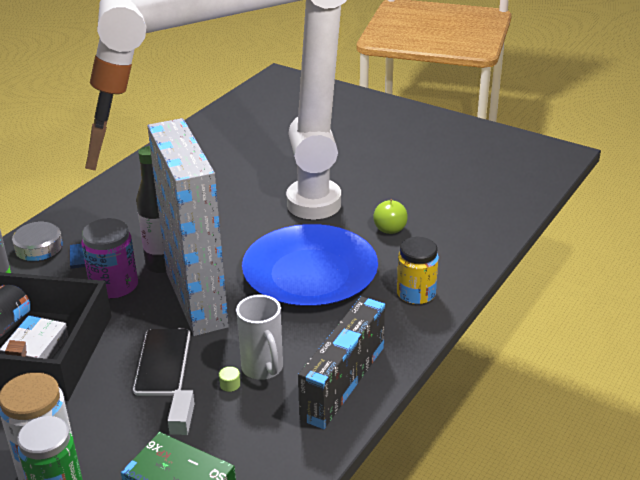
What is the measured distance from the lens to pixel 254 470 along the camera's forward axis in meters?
1.337

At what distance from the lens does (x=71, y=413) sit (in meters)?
1.431

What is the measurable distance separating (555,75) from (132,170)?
233.1 cm

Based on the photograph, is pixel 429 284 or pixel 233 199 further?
pixel 233 199

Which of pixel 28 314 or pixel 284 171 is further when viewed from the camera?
pixel 284 171

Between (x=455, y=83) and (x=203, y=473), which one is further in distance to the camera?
(x=455, y=83)

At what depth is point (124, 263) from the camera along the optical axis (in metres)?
1.619

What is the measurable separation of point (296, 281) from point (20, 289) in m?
0.459

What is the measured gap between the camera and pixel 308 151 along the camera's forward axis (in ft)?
5.773

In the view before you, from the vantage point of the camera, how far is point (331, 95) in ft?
5.677

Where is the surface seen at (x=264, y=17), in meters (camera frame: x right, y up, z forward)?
(-0.251, 1.006, 4.380)

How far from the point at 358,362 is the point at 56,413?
448 millimetres

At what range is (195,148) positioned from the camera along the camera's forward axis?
4.841 feet

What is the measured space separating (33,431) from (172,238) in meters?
0.447

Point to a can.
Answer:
(37, 241)

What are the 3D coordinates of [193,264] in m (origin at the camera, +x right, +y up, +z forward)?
(-0.195, -0.038, 1.492)

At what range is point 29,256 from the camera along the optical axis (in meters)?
1.733

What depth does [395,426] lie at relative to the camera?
2.307 m
